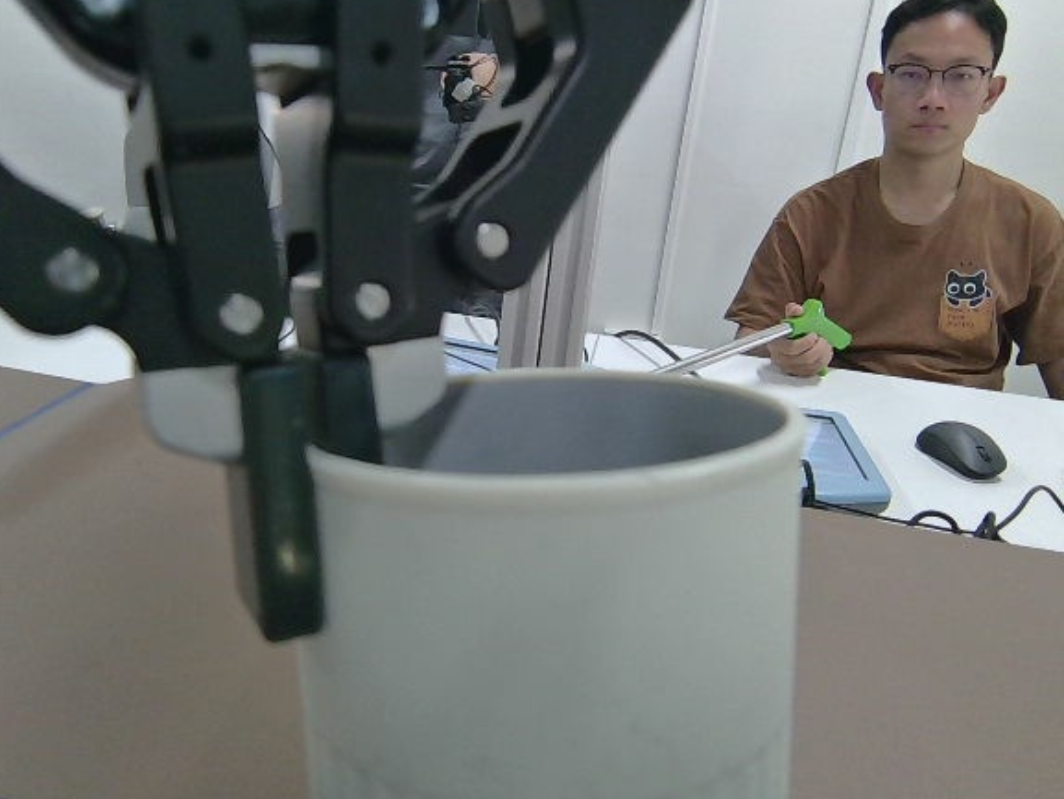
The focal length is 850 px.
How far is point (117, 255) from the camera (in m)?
0.109
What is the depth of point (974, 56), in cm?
131.2
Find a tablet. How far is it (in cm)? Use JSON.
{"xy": [849, 478], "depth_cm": 86.7}
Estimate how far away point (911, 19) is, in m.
1.362
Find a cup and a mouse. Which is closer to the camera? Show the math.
Cup: at (561, 565), depth ≈ 11.2 cm
Mouse: at (963, 449), depth ≈ 98.1 cm
Compare the depths: 11.2 < 98.1
Answer: cup
